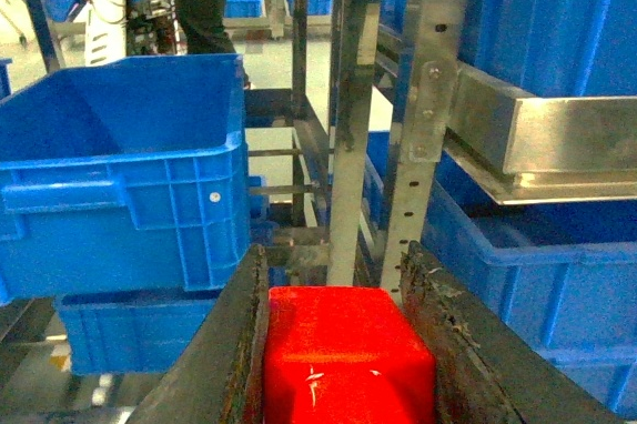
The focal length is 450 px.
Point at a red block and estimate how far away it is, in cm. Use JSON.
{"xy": [346, 357], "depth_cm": 7.6}
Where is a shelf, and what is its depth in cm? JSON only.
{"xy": [433, 57], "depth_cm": 48.3}
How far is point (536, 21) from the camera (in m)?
0.386
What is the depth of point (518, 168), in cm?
41.4
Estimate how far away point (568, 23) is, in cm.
36.9
